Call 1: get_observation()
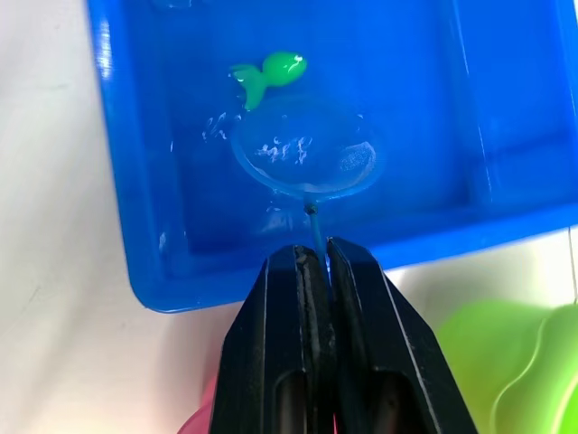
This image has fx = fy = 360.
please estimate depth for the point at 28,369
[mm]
Around 181 mm.
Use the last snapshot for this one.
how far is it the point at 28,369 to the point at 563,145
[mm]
Estimated: 294 mm.
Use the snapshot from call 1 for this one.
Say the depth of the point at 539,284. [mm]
240 mm or so.
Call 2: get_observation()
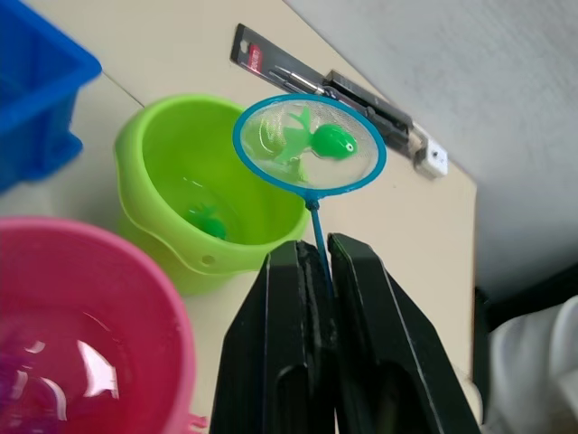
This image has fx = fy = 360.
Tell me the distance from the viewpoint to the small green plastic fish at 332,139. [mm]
About 178 mm from the camera.
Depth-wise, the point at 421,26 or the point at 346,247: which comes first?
The point at 346,247 is in front.
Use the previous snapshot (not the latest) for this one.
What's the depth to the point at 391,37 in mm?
About 209 mm.
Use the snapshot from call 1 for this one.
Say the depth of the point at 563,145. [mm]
171 mm, roughly.
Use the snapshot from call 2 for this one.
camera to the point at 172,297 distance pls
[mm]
155 mm.
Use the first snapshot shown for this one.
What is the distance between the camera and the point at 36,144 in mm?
About 184 mm.
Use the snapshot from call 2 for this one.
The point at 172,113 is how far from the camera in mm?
Roughly 215 mm from the viewpoint.
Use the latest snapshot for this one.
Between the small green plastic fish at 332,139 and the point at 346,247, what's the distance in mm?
My estimate is 109 mm.
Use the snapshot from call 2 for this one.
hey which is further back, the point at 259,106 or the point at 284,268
The point at 259,106 is deeper.
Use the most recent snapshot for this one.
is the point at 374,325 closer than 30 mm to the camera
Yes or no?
No
